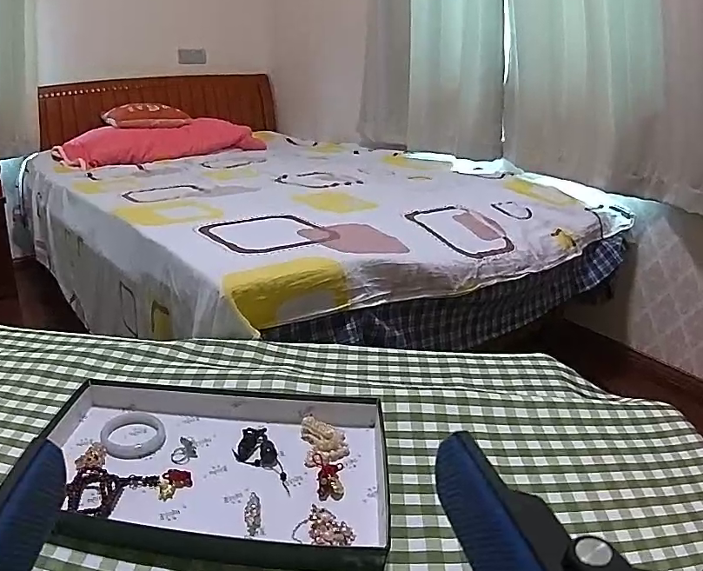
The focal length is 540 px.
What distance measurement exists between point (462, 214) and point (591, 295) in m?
0.757

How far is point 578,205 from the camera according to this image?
1.619 meters

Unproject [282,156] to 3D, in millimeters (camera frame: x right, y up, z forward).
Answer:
(-278, 541, 2184)

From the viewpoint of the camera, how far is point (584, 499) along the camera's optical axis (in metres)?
0.461

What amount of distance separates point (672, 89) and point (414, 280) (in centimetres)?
113.4

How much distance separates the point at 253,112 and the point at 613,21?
2.163 m

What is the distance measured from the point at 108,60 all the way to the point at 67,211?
1389mm

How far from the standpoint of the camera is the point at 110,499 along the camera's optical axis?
411mm

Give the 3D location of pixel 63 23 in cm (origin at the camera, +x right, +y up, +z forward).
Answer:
(-140.6, 137.8, 219.7)

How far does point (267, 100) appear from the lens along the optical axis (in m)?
3.071

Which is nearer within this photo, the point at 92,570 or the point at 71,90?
the point at 92,570

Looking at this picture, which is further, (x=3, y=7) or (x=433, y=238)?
(x=3, y=7)

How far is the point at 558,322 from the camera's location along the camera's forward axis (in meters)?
1.932

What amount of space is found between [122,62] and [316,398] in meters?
2.609

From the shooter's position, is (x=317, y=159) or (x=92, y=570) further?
(x=317, y=159)

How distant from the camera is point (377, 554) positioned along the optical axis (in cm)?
36.1

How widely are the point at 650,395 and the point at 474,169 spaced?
109.2 centimetres

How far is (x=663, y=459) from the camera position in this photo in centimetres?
51.5

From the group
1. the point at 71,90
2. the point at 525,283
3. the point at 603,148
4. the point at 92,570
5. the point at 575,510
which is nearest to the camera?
the point at 92,570

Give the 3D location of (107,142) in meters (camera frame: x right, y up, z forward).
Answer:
(-1.058, 0.647, 2.122)

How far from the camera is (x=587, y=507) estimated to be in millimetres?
451

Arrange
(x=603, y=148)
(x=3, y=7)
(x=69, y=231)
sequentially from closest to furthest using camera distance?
(x=69, y=231)
(x=603, y=148)
(x=3, y=7)

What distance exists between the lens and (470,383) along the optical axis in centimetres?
70.1
